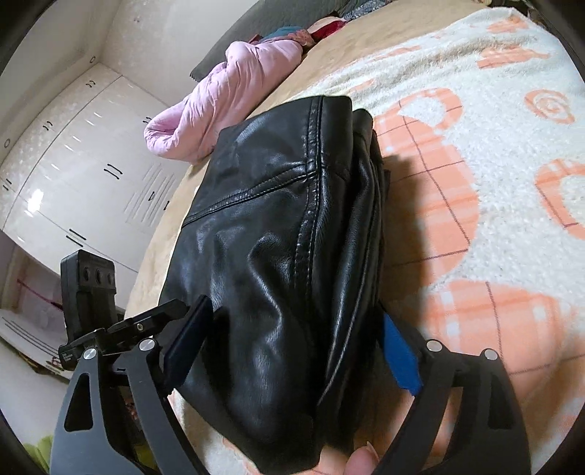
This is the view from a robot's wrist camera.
How much larger is the depth of point (449, 207) than that of point (397, 418)? (in cm) about 4.6 centimetres
Find the blanket and give the pixel. (475, 154)
I need the actual distance from point (234, 199) to point (468, 300), not the on-screen one. (in cm) about 17.5 centimetres
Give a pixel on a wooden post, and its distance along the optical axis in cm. I don't see the wooden post anywhere in the frame.
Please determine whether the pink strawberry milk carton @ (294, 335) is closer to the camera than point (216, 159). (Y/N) This image doesn't seem to have a pink strawberry milk carton in it.
